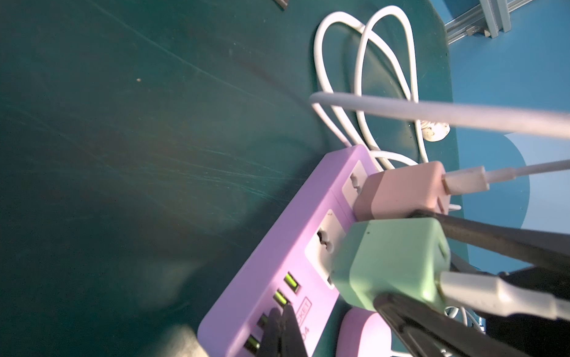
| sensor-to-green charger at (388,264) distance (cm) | 10.0 |
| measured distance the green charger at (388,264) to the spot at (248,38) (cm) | 14.8 |
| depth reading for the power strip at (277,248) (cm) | 11.3 |
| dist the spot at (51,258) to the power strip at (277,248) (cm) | 9.1 |
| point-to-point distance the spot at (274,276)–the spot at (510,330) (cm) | 12.9 |
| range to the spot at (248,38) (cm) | 13.6 |
